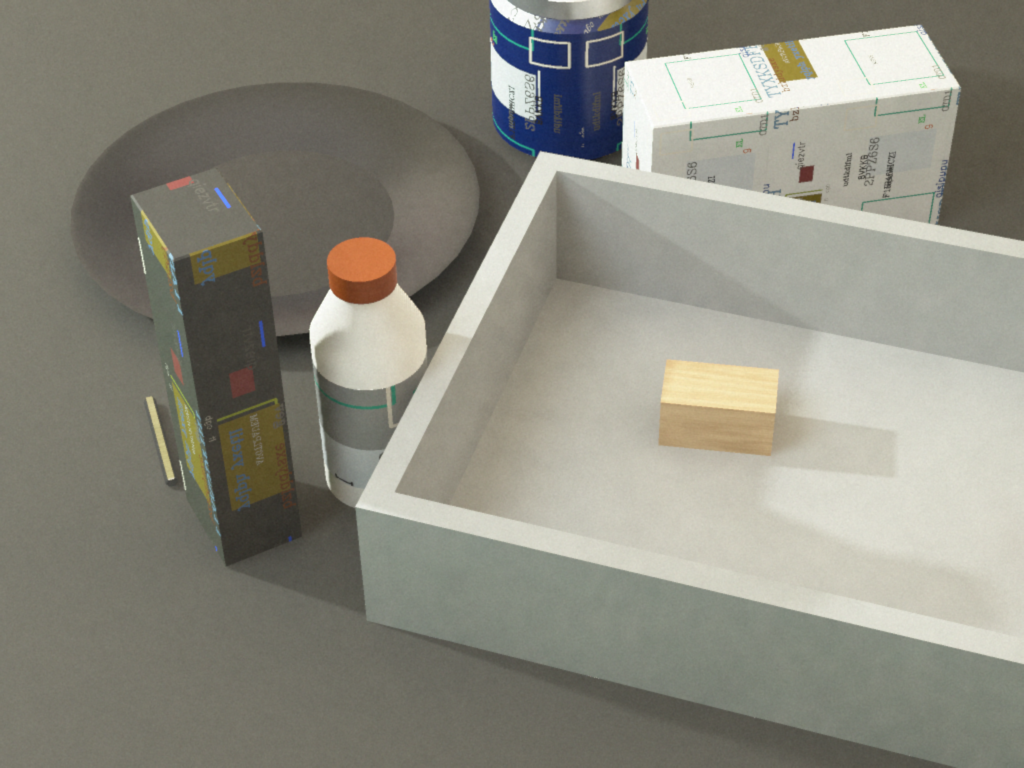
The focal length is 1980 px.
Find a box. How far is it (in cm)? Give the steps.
Pixel: (802, 120)
Endpoints: (625, 73), (953, 129)
Span in the image = √((953 - 625)² + (129 - 73)²) = 333 px
True span ≈ 17.5 cm
Distance = focal length × true span / span in the image = 1980 × 17.5 / 333 = 104.1 cm
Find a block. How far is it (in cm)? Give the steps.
Pixel: (718, 407)
Endpoints: (661, 402), (774, 412)
Span in the image = √((774 - 661)² + (412 - 402)²) = 113 px
True span ≈ 5.3 cm
Distance = focal length × true span / span in the image = 1980 × 5.3 / 113 = 92.9 cm
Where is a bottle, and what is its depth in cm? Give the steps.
Pixel: (363, 361)
Endpoints: (314, 377), (427, 365)
Span in the image = √((427 - 314)² + (377 - 365)²) = 114 px
True span ≈ 5.1 cm
Distance = focal length × true span / span in the image = 1980 × 5.1 / 114 = 88.6 cm
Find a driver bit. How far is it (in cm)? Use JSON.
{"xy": [160, 441], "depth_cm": 96.7}
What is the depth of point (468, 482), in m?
0.947
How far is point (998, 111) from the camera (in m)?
1.163
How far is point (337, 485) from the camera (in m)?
0.938
